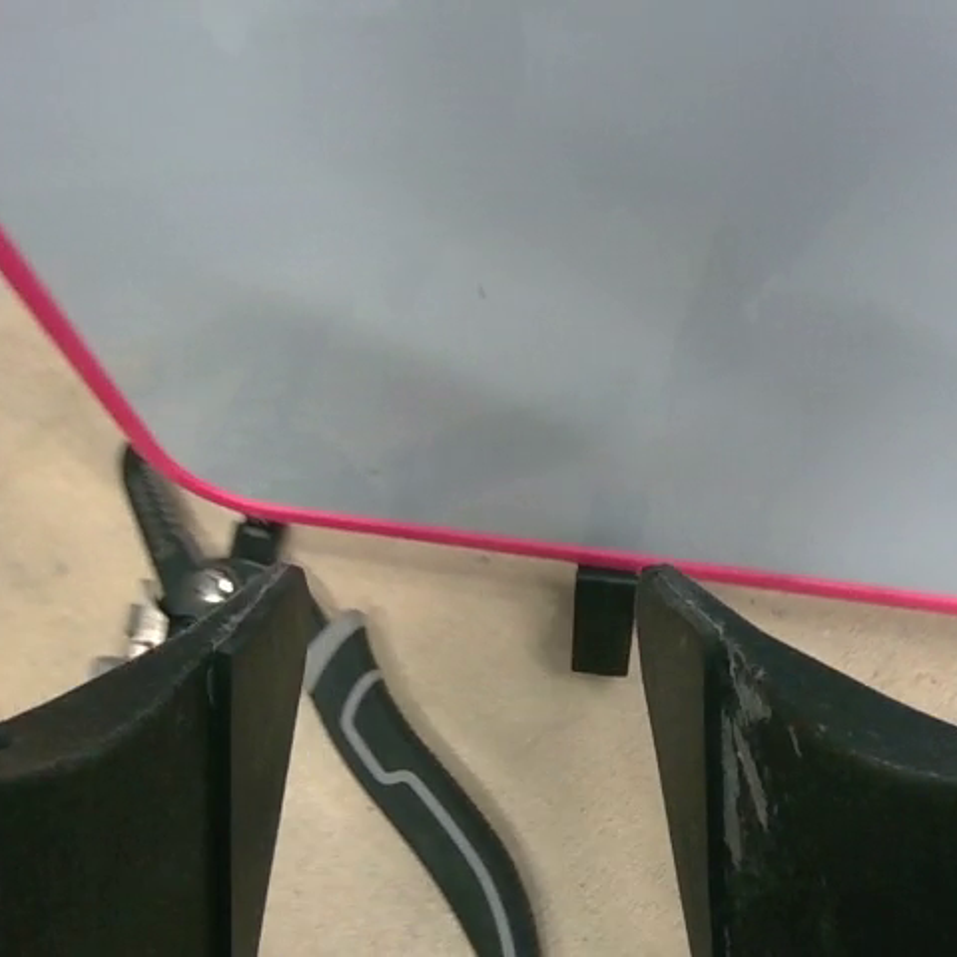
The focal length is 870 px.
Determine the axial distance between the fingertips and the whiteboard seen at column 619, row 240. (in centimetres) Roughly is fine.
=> 2
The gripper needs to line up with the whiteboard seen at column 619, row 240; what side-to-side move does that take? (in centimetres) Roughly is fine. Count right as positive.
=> 2
